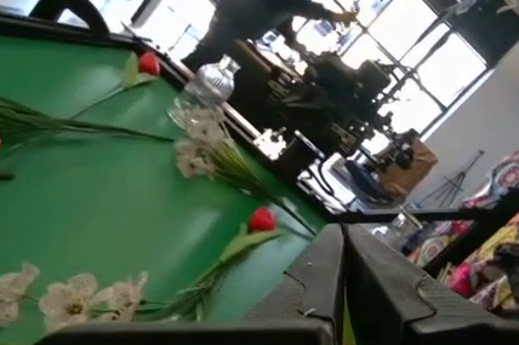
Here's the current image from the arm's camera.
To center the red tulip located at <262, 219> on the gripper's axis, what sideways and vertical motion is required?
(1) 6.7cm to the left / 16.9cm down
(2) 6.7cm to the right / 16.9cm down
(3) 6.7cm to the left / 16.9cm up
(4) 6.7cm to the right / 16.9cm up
1
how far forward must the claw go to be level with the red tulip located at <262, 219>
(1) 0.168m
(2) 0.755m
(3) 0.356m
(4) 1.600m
3
